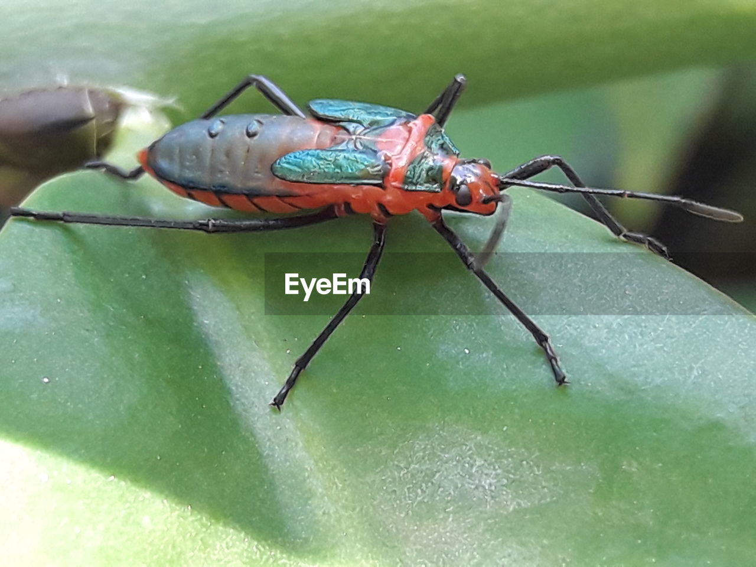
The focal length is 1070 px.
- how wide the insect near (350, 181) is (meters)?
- 0.013 metres
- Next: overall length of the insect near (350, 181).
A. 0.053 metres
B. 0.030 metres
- B. 0.030 metres
